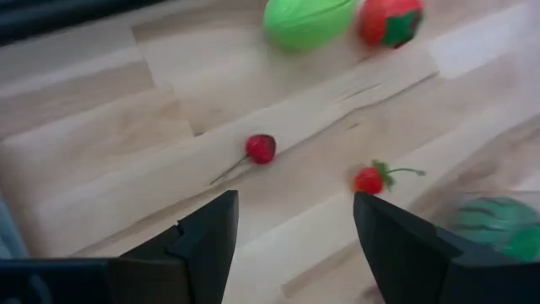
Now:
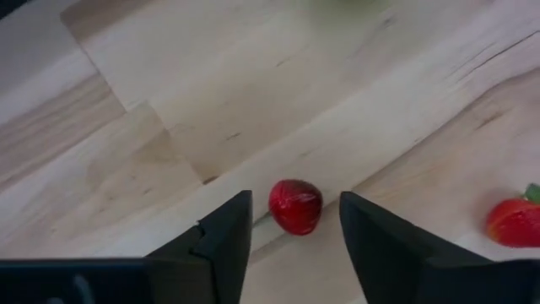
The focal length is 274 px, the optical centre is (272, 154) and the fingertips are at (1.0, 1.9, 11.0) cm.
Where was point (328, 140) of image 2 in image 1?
[270, 122]
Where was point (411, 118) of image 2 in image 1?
[314, 118]
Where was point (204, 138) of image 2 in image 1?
[199, 109]
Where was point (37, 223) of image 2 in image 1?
[78, 143]
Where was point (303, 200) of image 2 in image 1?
[267, 144]
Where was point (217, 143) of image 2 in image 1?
[206, 113]
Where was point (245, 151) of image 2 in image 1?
[222, 120]
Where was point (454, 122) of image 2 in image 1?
[335, 124]
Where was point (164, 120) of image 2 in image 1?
[178, 94]
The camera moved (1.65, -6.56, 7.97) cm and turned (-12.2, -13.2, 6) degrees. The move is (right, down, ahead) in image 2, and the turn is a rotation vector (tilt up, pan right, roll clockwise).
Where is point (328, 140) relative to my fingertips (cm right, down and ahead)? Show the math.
Match in image 1: (270, 122)
Lens distortion: small
Corrected for the turn = (270, 122) rotated by (12.2, 13.2, -6) degrees = (329, 56)
Disparity in y = 56 - 140 = -84 px
Pixels from centre = 56 - 154 = -98 px
Depth = (focal length * move down - pixels from centre * move ahead) / disparity = (274 * (-6.56) - (-98) * 7.97) / (-84) = (-1797.44 - (-781.06)) / (-84) = -1016.38 / (-84) = 12.1 cm
Right of the camera = (x - centre x) * depth / focal length = (328 - 272) * 12.1 / 274 = 2.5 cm
Down from the camera = (y - centre y) * depth / focal length = (140 - 154) * 12.1 / 274 = -0.6 cm
Offset = (right, down, depth) - fingertips = (2.5, -0.6, 12.1) - (1.0, 1.9, 11.0) = (1.5, -2.5, 1.1) cm
Between the fingers? no
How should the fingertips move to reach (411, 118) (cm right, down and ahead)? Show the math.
Match in image 1: (314, 118)
Lens distortion: small
Corrected for the turn = (314, 118) rotated by (12.2, 13.2, -6) degrees = (379, 43)
Disparity in y = 43 - 118 = -75 px
Pixels from centre = 43 - 154 = -111 px
Depth = (focal length * move down - pixels from centre * move ahead) / disparity = (274 * (-6.56) - (-111) * 7.97) / (-75) = (-1797.44 - (-884.67)) / (-75) = -912.77 / (-75) = 12.2 cm
Right of the camera = (x - centre x) * depth / focal length = (411 - 272) * 12.2 / 274 = 6.2 cm
Down from the camera = (y - centre y) * depth / focal length = (118 - 154) * 12.2 / 274 = -1.6 cm
Offset = (right, down, depth) - fingertips = (6.2, -1.6, 12.2) - (1.0, 1.9, 11.0) = (5.2, -3.5, 1.2) cm
Between the fingers? no
